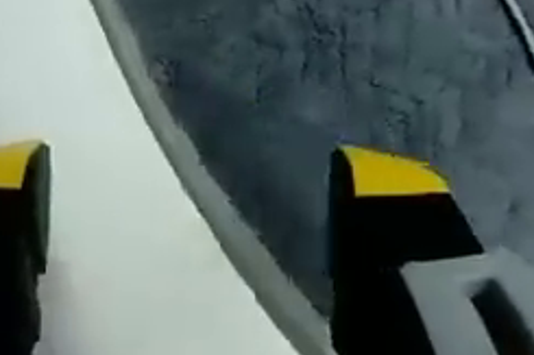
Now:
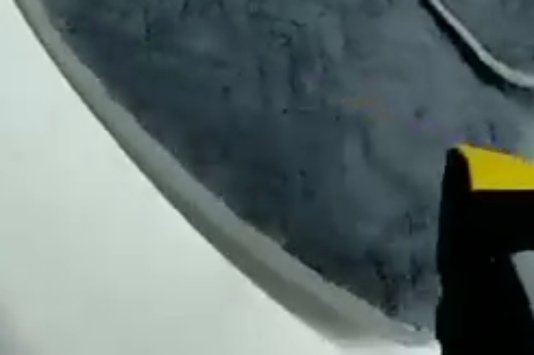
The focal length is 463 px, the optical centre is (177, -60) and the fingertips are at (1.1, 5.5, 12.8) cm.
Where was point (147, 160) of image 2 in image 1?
[236, 246]
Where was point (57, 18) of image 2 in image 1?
[154, 64]
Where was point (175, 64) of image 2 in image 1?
[285, 137]
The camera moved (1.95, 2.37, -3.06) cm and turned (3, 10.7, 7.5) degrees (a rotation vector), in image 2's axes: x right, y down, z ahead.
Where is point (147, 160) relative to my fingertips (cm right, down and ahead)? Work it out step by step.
Same point in image 1: (236, 246)
Lens distortion: too large to triangulate
Depth by eye ≈ 15.5 cm
Right of the camera ≈ -1.1 cm
Down from the camera ≈ 8.0 cm
Offset = (right, down, depth) − fingertips = (-1.1, 8.0, 15.5) − (1.1, 5.5, 12.8) = (-2.2, 2.5, 2.7) cm
Would the fingertips close on that exact spot? no
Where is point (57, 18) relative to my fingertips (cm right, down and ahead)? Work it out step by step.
Same point in image 1: (154, 64)
Lens distortion: small
Corrected for the turn = (154, 64) rotated by (-3, -10.7, -7.5) degrees = (84, 102)
Disparity in y = 102 − 18 = 84 px
Pixels from centre = 102 − (-60) = 162 px
Depth = (focal length × move down − pixels from centre × move ahead) / disparity = (463 × 2.37 − 162 × (-3.06)) / 84 = (1097.31 − (-495.72)) / 84 = 1593.03 / 84 = 19.0 cm
Right of the camera ≈ -5.1 cm
Down from the camera ≈ 3.3 cm
Offset = (right, down, depth) − fingertips = (-5.1, 3.3, 19.0) − (1.1, 5.5, 12.8) = (-6.2, -2.2, 6.2) cm
Would the fingertips close on that exact spot? no
